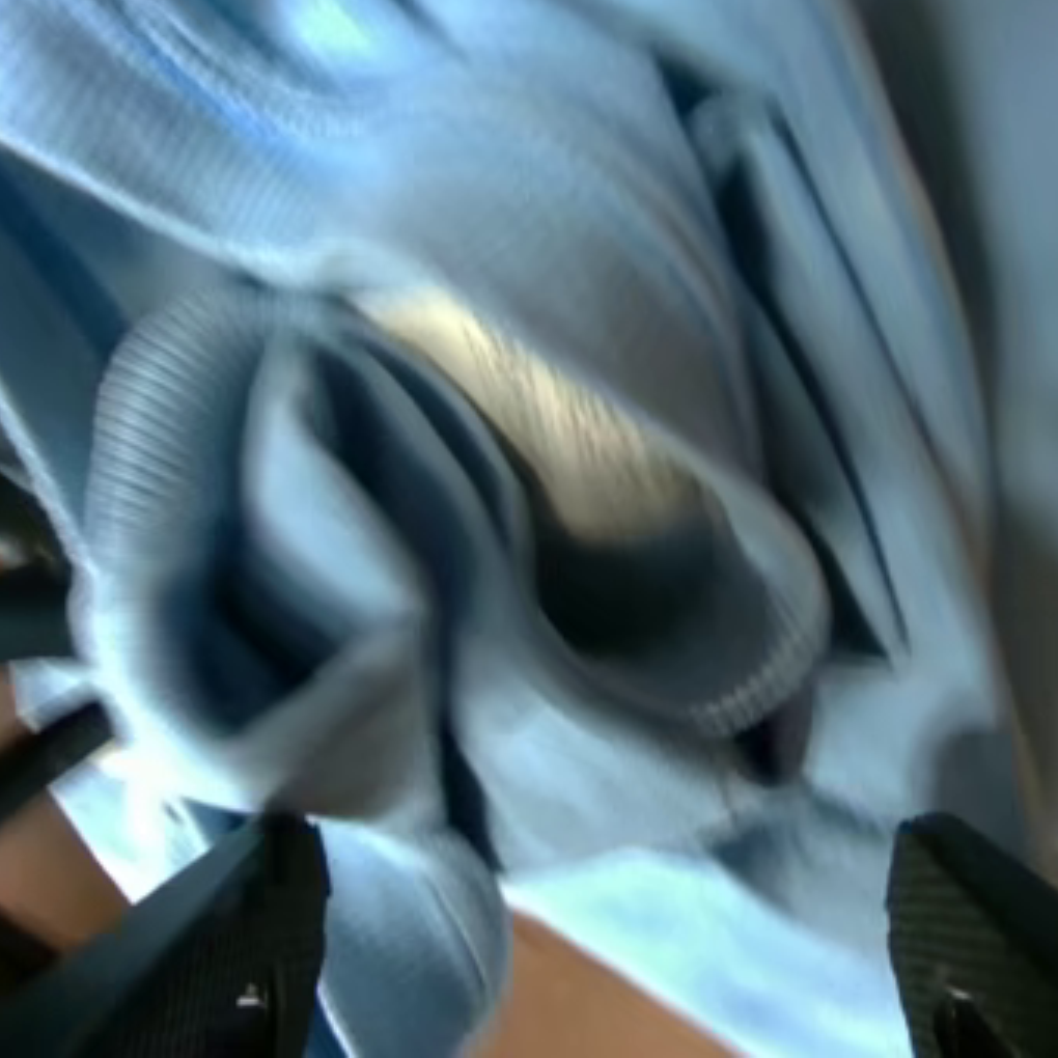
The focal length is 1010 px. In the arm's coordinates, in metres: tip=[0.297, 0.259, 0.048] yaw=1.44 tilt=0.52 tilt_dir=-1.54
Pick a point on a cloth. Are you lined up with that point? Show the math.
Cloth: at (595, 309)
Going straight down, the gripper lands at: (721, 699)
Gap right in the picture ≈ -0.016 m
Gap up in the picture ≈ 0.043 m
Picture right, in the arm's axes = (cos(yaw), sin(yaw)) = (cos(1.44), sin(1.44)) = (0.130, 0.991)
Picture up, in the arm's axes = (-sin(yaw), cos(yaw)) = (-0.991, 0.130)
Move = gap right × picture right + gap up × picture up = -0.016 × (0.130, 0.991) + 0.043 × (-0.991, 0.130) = (-0.045, -0.010) m
New position = tip + move = (0.297, 0.259) + (-0.045, -0.010) = (0.252, 0.249) m
Length of the move = √((-0.045)² + (-0.010)²) = 0.046 m
Lined up (within 0.02 m)? 0.046 ≥ 0.02, so no
